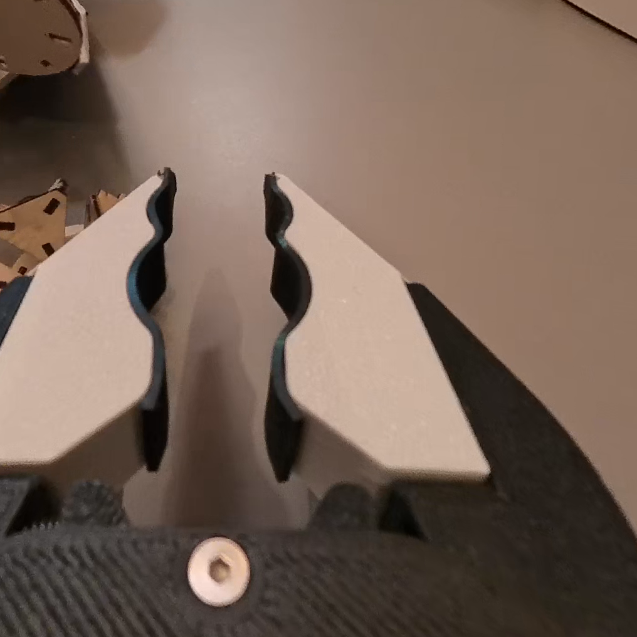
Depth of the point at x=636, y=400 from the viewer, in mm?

172

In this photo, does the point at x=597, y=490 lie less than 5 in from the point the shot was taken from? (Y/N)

Y.

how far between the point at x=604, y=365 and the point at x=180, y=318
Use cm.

13.2

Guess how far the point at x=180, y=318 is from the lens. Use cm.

17.6

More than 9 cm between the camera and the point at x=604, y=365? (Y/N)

Y.

